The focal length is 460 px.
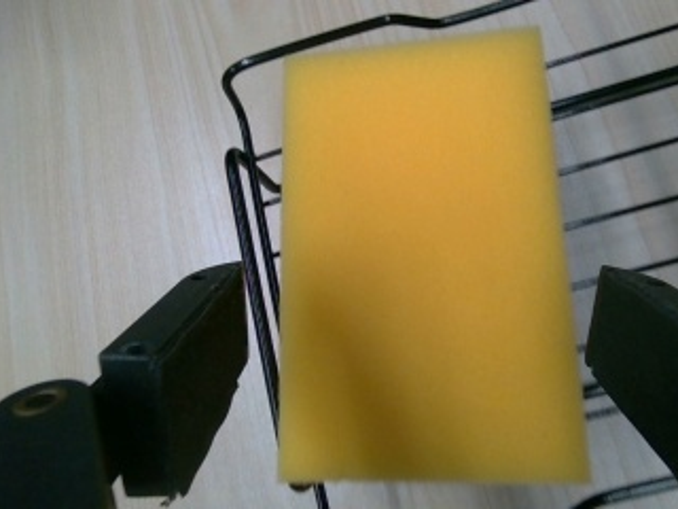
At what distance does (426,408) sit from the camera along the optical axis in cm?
9.8

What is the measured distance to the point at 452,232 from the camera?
105 millimetres

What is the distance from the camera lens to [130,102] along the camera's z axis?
0.219 m

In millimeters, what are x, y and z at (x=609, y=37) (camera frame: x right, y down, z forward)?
(106, -85, 172)

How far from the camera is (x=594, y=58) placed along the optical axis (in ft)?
0.565

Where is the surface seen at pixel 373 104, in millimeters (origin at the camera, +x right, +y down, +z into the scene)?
(9, -38, 117)

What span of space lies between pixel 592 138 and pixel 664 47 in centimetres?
4.6

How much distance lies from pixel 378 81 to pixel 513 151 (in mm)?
39

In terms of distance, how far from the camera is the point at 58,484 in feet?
0.158

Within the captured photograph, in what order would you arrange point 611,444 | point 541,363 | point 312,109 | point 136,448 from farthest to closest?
1. point 611,444
2. point 312,109
3. point 541,363
4. point 136,448

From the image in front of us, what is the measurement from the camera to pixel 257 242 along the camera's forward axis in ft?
0.624

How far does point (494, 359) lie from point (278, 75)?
15.8 centimetres

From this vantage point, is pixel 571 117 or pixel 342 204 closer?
pixel 342 204

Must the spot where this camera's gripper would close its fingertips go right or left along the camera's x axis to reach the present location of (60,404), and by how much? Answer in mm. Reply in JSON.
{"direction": "left", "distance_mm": 52}

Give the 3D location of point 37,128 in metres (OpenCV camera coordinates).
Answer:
(-0.143, -0.060, 0.228)

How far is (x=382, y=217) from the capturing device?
0.109 m

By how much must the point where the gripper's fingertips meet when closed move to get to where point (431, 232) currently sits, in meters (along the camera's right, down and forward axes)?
(0.005, -0.014, -0.006)

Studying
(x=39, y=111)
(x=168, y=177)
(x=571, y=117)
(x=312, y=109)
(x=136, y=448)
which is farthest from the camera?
(x=39, y=111)

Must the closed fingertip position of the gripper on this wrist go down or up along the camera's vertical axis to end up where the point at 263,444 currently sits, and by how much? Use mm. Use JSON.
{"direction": "down", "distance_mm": 64}

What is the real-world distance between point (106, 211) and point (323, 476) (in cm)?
16.4

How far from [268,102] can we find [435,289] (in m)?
0.134

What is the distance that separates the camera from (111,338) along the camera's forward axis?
19.9 centimetres

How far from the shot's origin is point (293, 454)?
101 millimetres

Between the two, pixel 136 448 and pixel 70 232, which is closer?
pixel 136 448

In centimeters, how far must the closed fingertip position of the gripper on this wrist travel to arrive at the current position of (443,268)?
1.2

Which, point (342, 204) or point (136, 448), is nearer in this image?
point (136, 448)
